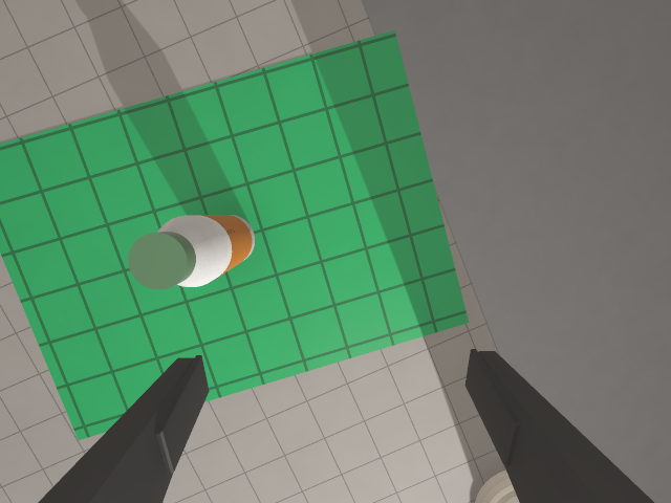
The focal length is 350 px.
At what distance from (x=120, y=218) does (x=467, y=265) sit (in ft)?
3.12

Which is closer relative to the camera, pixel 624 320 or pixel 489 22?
pixel 489 22

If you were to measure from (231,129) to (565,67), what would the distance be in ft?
3.63

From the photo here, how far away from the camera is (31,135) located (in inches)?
12.14

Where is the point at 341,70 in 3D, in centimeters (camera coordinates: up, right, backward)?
(16.3, 0.5, -31.5)

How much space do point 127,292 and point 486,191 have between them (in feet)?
3.22

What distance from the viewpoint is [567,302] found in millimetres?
1085

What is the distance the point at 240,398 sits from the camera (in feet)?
1.14

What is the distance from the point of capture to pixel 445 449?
0.36 meters

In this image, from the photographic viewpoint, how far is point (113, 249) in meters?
0.32

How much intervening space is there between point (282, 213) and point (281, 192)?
0.02 metres

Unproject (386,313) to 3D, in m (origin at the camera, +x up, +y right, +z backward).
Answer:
(-0.061, 0.050, -0.342)

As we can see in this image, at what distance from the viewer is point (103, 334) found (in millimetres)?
331

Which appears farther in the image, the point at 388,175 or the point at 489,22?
the point at 489,22

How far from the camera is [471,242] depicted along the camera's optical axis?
105.0 centimetres

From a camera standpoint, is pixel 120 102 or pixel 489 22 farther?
pixel 489 22

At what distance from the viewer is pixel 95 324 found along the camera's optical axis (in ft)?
1.08
